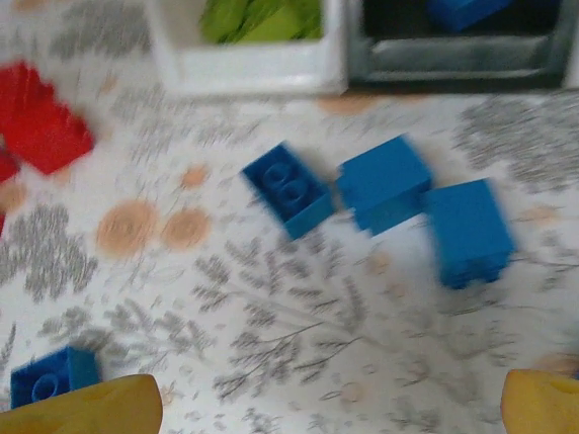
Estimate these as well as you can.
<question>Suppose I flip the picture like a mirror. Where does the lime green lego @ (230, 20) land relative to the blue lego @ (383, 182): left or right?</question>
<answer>right</answer>
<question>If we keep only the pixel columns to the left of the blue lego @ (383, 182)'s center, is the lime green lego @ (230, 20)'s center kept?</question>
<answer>yes</answer>
